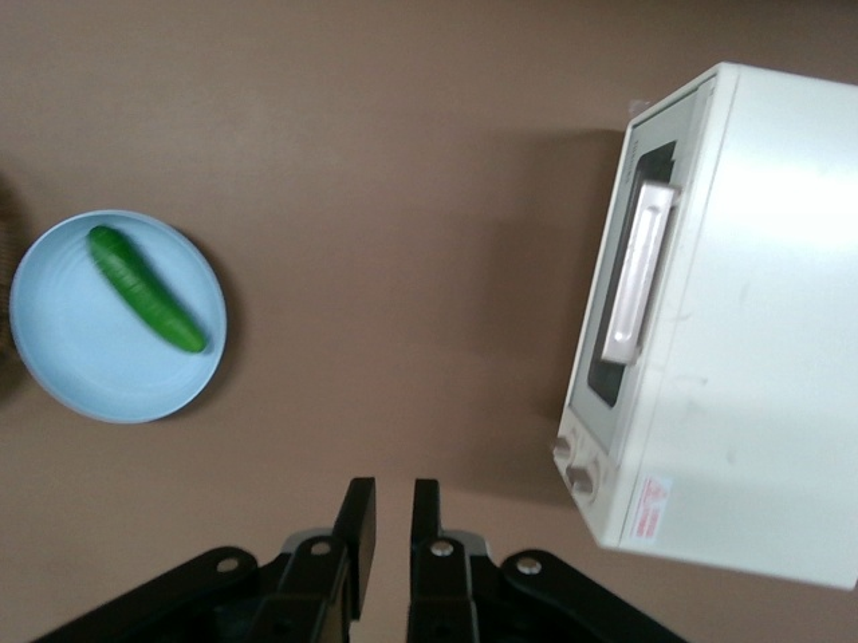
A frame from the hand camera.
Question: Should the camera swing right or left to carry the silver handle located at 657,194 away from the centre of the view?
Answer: left

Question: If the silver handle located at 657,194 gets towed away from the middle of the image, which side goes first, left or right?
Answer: right

